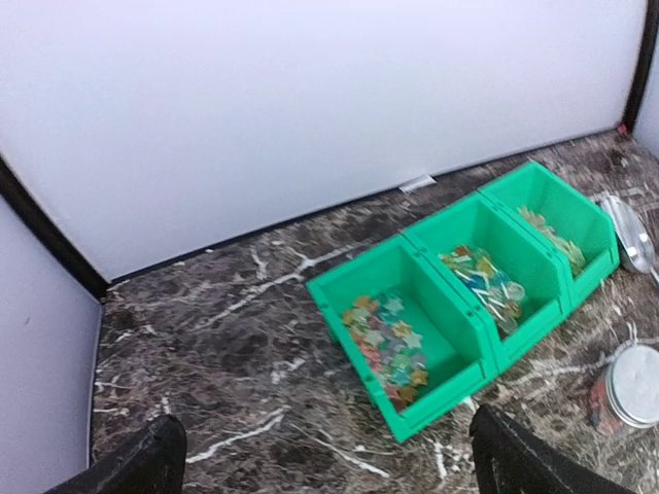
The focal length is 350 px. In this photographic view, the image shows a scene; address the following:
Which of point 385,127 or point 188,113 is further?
point 385,127

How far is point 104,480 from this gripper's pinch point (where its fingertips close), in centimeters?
6.2

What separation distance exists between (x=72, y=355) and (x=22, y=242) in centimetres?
20.1

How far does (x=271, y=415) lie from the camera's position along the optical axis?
1.183 feet

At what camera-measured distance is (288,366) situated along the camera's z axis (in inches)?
15.60

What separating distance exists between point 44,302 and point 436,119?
0.686m

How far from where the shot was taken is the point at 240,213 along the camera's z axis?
1.821 feet

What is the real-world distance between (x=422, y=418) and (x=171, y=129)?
455 millimetres

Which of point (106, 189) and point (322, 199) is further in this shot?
point (322, 199)

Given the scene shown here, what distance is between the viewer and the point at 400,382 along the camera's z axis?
0.351 meters

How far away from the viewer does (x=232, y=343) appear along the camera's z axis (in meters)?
0.432

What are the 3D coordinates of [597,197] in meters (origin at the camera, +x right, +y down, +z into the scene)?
(0.462, -0.085, 0.463)

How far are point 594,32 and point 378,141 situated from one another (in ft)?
1.587

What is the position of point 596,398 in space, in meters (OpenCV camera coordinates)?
(0.286, 0.157, 0.267)

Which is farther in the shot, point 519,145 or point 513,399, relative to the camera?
point 519,145

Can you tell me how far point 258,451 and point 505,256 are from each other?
0.368 meters

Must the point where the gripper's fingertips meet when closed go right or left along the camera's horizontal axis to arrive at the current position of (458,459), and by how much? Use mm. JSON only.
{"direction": "right", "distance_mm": 133}

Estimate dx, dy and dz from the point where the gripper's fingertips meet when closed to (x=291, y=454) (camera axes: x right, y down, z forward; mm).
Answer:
(-34, 162, 234)

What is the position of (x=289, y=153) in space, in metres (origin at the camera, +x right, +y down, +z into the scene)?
(-0.046, -0.137, 0.501)

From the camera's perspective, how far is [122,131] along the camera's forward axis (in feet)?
1.338

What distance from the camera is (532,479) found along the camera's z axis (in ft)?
0.187

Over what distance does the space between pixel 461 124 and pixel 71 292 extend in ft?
2.395

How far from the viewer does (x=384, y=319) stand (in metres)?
0.404

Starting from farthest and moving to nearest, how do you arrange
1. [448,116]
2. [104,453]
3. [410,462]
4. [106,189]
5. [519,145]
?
[519,145]
[448,116]
[106,189]
[104,453]
[410,462]

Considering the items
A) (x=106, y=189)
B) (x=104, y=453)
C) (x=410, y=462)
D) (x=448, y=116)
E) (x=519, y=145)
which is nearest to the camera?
(x=410, y=462)

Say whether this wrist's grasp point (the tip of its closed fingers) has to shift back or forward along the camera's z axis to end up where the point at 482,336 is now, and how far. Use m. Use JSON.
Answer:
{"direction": "forward", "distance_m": 0.208}

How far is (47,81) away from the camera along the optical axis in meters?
0.325
